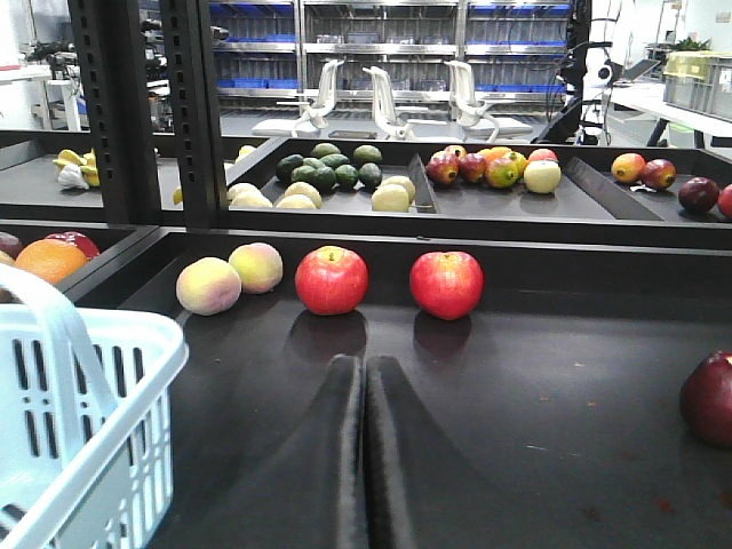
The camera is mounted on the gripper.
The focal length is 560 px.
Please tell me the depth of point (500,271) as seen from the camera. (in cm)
Around 84.6 centimetres
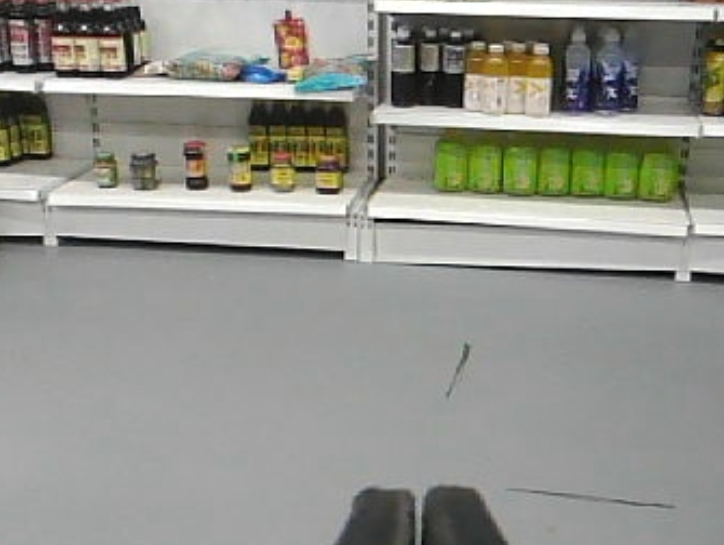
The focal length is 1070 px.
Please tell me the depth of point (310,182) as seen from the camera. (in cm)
Around 317.3 centimetres
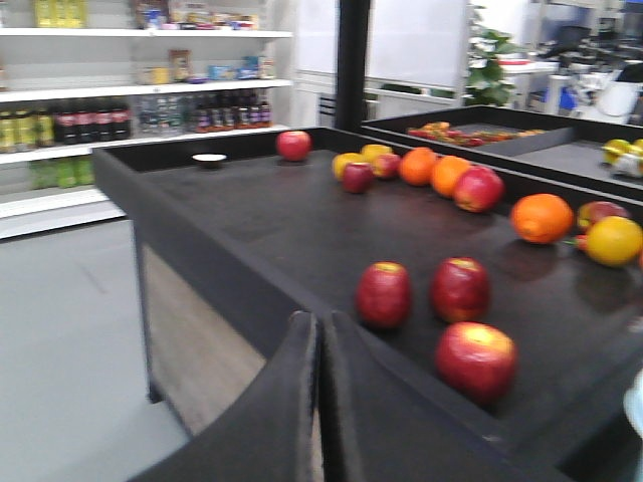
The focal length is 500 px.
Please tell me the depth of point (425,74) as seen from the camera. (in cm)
Around 213.5 centimetres
